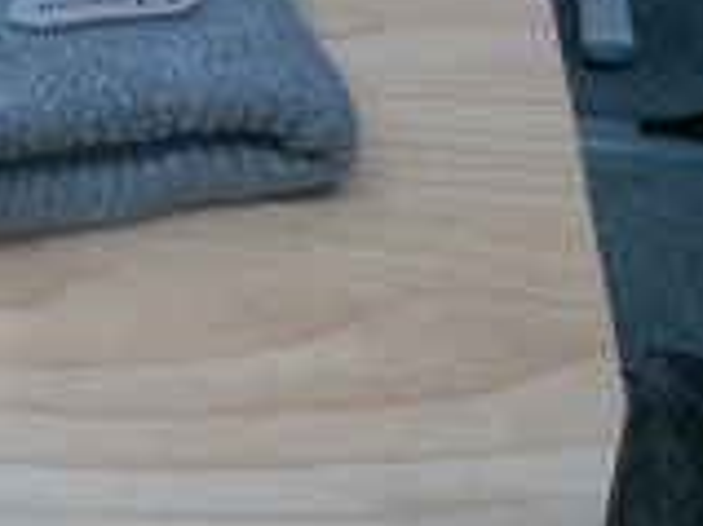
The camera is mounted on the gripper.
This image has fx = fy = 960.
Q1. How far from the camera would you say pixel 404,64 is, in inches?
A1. 9.4 in

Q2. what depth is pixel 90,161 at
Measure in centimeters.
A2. 17.3 cm

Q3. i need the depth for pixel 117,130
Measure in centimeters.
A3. 16.9 cm

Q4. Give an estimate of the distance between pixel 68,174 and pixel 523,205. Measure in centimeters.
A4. 9.0 cm

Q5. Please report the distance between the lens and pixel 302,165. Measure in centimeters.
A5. 19.0 cm

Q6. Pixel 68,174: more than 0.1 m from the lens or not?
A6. yep

